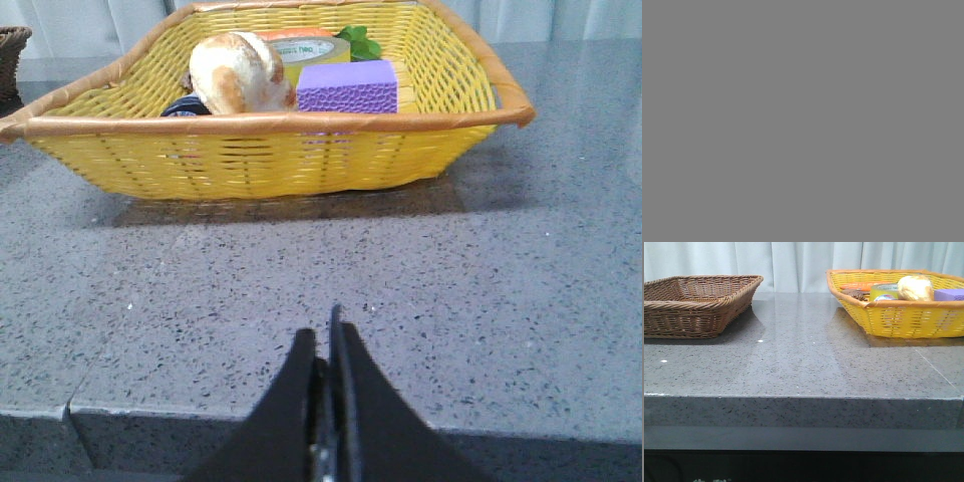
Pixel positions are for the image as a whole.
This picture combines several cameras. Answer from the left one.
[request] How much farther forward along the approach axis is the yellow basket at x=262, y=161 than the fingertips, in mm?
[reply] 178 millimeters
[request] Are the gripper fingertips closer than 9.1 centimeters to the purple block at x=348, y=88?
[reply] no
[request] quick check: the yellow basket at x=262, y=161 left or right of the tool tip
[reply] left
